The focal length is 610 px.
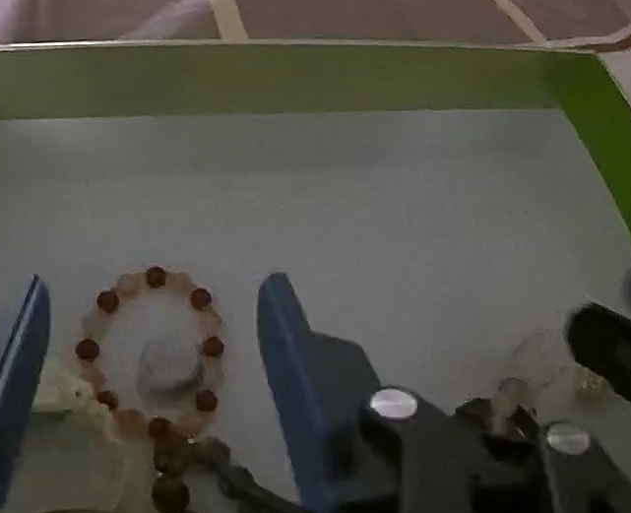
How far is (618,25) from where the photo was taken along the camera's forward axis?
41.1cm

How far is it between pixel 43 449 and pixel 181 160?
0.120m

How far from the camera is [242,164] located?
0.778 ft

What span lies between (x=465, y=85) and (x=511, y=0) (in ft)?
0.677

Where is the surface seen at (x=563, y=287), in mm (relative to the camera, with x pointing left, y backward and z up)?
(-113, -259, -18)

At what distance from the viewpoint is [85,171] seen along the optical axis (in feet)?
0.715

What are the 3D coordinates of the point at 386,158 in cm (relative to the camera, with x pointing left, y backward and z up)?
(-3.1, -25.5, 4.0)

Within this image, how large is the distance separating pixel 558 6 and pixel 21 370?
1.438 feet

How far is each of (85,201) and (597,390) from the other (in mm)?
223

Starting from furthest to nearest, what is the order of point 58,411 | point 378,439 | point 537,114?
point 537,114
point 58,411
point 378,439

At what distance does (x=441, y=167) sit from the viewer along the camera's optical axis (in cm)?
26.9

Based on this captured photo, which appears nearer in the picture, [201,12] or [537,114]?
[537,114]

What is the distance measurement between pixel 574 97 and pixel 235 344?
0.604 ft

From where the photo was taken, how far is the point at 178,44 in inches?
7.22

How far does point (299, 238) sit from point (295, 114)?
1.92 inches

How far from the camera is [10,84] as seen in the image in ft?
0.580

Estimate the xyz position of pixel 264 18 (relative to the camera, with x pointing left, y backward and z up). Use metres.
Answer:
(0.025, -0.312, 0.129)

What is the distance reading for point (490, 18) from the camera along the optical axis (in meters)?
0.371

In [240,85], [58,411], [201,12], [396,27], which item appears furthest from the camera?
[396,27]

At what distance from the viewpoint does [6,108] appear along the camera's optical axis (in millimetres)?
184

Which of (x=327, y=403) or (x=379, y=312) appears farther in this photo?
(x=379, y=312)

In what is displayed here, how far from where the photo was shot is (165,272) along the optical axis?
217 mm

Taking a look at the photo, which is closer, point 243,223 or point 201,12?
point 243,223
